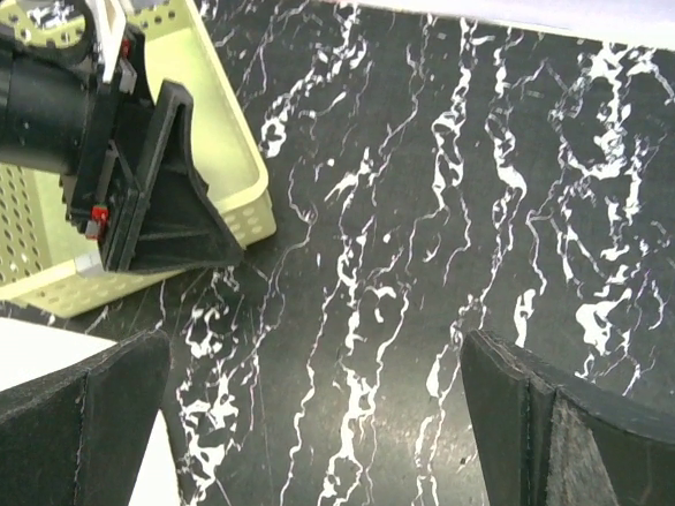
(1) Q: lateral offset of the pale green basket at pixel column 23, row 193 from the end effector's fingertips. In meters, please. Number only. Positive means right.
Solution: -0.263
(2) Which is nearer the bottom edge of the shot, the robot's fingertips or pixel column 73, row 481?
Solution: pixel column 73, row 481
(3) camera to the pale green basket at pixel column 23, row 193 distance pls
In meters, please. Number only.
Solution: 0.430
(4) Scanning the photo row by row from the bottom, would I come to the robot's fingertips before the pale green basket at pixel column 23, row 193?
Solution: yes
